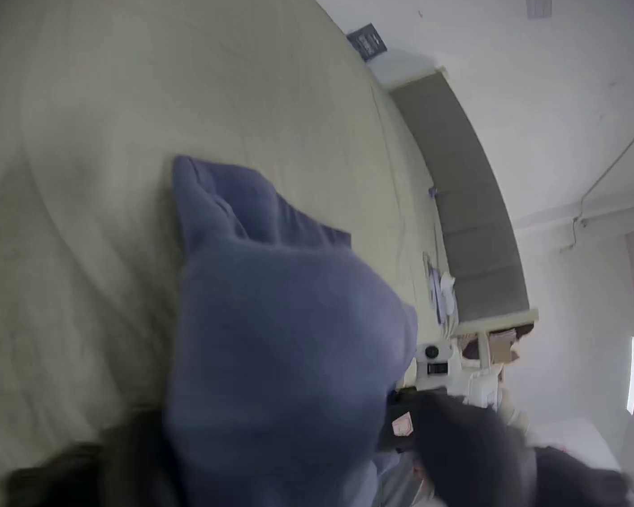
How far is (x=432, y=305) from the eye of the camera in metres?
0.58

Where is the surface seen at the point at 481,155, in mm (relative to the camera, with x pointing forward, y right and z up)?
(859, 661, 416)

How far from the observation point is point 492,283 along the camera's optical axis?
76.1 centimetres

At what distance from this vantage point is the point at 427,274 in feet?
1.97

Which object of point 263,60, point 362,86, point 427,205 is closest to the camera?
point 263,60

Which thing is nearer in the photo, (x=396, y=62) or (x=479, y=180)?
(x=479, y=180)

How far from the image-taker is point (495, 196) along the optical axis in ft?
2.65

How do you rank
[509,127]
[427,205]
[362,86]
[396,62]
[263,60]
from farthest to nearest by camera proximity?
[509,127]
[396,62]
[427,205]
[362,86]
[263,60]

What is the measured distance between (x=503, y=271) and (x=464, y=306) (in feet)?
0.64

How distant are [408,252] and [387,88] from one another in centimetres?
111.4

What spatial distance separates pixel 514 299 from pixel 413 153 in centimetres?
65.6

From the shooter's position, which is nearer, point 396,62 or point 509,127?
point 396,62

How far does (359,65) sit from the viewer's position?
2.191 feet

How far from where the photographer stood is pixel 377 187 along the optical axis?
0.37 metres

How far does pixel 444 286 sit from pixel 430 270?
140 millimetres

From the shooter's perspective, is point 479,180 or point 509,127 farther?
point 509,127

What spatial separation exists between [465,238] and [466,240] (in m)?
0.01

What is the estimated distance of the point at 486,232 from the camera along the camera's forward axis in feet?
2.64

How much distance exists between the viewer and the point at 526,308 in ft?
2.24

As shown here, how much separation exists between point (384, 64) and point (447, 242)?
0.88 meters

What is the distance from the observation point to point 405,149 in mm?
790

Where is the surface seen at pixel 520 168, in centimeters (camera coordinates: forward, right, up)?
(138.8, 143.5, 65.0)

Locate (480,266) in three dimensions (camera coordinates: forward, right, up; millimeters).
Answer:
(794, 587, -35)
